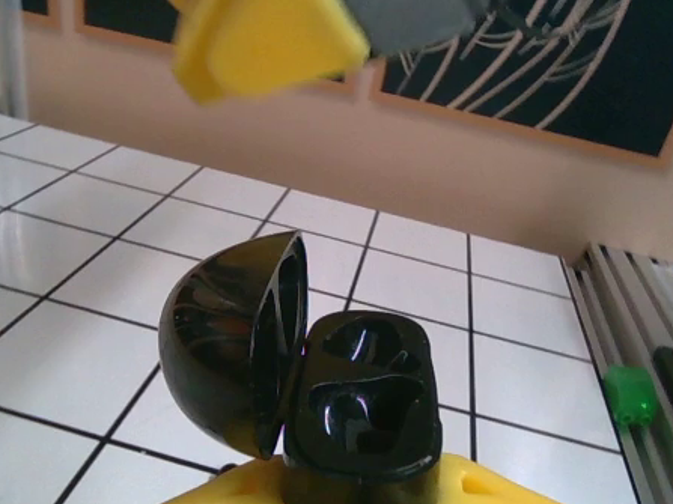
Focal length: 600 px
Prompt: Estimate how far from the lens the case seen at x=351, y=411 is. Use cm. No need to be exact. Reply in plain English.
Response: Around 8cm.

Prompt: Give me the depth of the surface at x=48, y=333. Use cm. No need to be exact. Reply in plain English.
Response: 38cm.

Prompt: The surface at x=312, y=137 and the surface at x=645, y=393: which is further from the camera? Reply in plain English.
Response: Probably the surface at x=312, y=137.

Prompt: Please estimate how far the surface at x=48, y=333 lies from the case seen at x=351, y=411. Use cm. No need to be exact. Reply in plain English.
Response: Roughly 35cm in a straight line.

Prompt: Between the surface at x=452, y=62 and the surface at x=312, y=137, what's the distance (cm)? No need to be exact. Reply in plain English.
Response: Roughly 18cm in a straight line.

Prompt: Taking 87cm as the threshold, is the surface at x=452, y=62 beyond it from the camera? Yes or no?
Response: no

